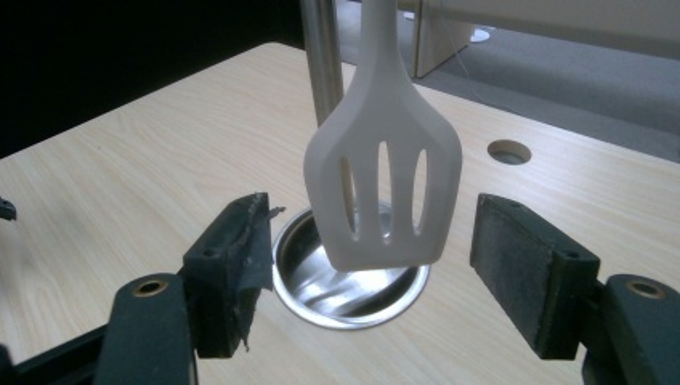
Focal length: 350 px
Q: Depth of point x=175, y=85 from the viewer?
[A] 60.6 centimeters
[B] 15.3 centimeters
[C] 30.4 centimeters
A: A
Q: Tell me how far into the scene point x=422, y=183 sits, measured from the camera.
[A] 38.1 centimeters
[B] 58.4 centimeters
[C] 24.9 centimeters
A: A
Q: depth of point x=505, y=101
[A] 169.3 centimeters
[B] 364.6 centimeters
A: A
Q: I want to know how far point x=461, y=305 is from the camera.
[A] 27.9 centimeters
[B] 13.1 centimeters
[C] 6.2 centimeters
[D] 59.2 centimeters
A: A
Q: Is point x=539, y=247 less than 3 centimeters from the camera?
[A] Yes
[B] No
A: B
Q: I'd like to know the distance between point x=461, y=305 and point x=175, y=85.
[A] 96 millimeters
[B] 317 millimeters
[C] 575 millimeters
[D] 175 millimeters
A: C
